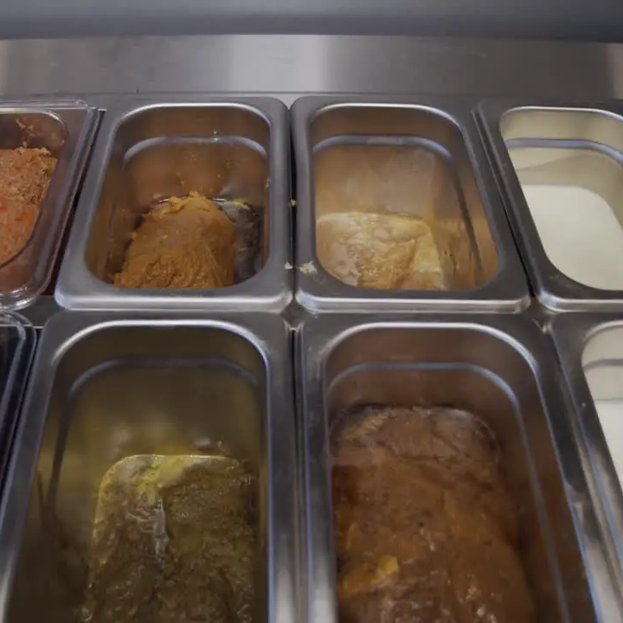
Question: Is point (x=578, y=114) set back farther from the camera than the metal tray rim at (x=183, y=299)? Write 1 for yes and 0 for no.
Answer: 1

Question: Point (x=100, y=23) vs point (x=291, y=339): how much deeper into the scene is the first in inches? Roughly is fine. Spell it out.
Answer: seven inches

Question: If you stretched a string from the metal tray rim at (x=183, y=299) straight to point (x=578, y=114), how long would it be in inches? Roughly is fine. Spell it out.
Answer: eleven inches

